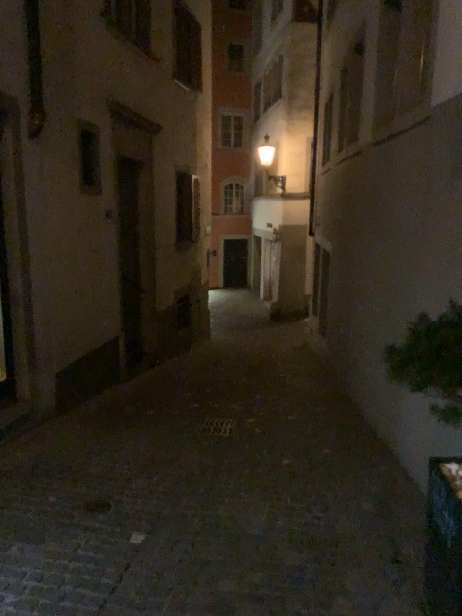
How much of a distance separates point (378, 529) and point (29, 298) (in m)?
3.49

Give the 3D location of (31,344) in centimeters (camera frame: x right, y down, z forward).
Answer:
(-188, 41, 479)

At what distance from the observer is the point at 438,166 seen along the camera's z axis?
11.9ft

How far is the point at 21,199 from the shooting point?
449 centimetres

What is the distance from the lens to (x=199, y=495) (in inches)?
143

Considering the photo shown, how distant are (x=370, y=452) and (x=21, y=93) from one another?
436 cm

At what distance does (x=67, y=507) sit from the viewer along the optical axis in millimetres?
3332

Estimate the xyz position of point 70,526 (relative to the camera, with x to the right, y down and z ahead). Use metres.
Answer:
(-0.98, 1.39, 3.11)

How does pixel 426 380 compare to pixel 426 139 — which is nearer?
pixel 426 380

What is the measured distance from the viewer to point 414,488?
12.2ft

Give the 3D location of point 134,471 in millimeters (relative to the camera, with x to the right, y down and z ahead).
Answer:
(-746, 1335, 3969)

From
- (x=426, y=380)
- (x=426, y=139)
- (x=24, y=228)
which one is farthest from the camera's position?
(x=24, y=228)

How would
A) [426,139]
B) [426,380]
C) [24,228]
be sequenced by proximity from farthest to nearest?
1. [24,228]
2. [426,139]
3. [426,380]

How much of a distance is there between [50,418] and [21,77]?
3128 millimetres

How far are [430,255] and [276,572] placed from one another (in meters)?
2.38

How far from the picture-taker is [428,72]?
3619 millimetres

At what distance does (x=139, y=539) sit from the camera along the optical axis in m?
3.03

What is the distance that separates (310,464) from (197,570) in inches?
68.0

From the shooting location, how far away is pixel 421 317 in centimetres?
210

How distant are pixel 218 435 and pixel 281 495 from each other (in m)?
1.31

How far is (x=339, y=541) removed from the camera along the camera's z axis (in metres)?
3.04
